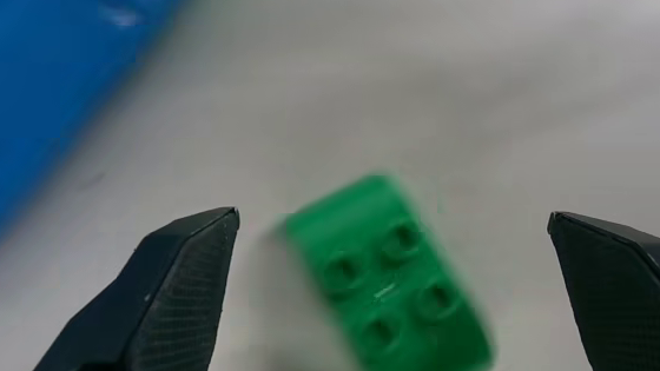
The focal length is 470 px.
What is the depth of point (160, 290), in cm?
6.5
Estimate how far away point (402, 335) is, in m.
0.116
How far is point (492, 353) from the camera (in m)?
0.116
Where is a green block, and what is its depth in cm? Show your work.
Location: (410, 323)
Opposite edges: (340, 323), (445, 265)
Size in the image = √((445 − 340)² + (323 − 265)²) = 120 px
Real size ≈ 3.1 cm
Depth = focal length × real size ÷ size in the image = 470 × 3.1 ÷ 120 = 12.1 cm
